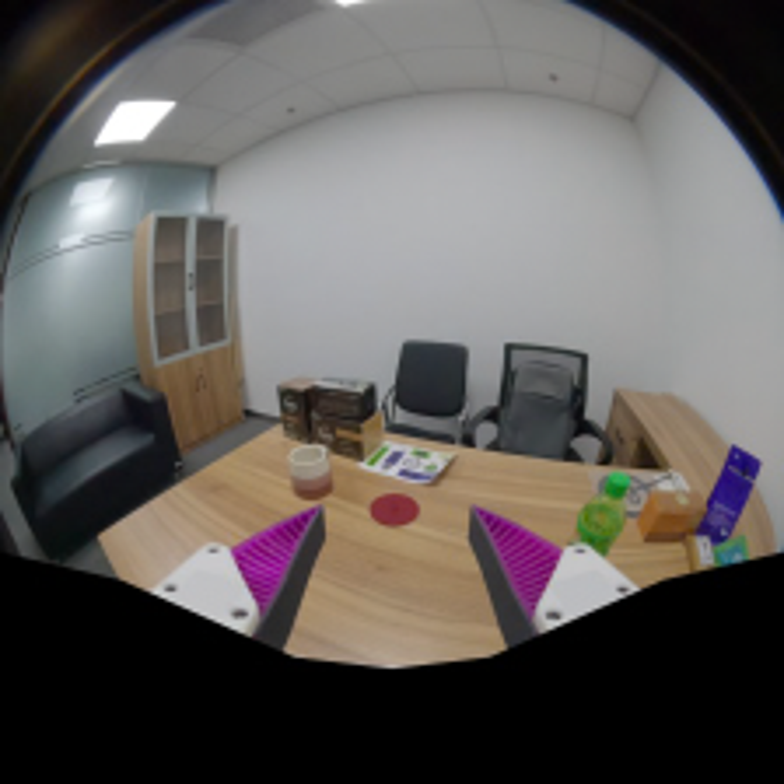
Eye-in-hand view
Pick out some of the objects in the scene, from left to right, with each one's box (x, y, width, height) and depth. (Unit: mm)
- wooden cabinet: [133, 214, 109, 238], 1695 mm
- brown cardboard box: [276, 378, 39, 63], 720 mm
- dark brown box: [280, 416, 32, 28], 757 mm
- white and brown cup: [287, 444, 45, 56], 524 mm
- brown cardboard box: [312, 410, 73, 52], 670 mm
- dark brown box: [312, 378, 66, 42], 667 mm
- magazine: [360, 441, 95, 42], 685 mm
- red round coaster: [371, 494, 49, 31], 520 mm
- black office chair: [382, 340, 87, 104], 1599 mm
- black office chair: [462, 343, 150, 123], 1148 mm

